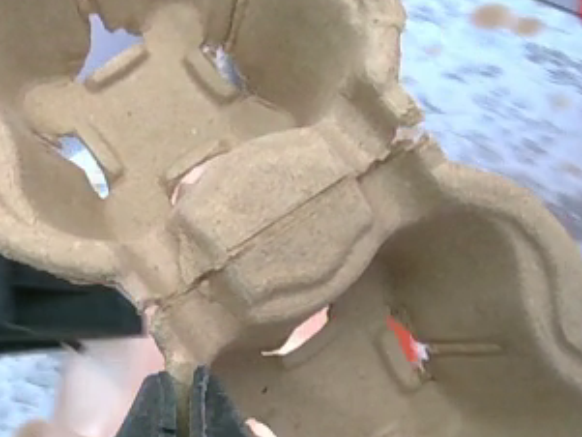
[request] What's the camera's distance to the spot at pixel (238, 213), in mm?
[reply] 146 mm
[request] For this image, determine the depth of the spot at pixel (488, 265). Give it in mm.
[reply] 170 mm
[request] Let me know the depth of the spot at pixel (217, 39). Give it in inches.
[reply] 8.0 in
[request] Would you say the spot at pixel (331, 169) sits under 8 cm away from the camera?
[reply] No
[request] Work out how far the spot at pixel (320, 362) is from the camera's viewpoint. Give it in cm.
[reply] 18.4 cm
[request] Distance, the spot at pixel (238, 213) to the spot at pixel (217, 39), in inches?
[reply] 2.9 in
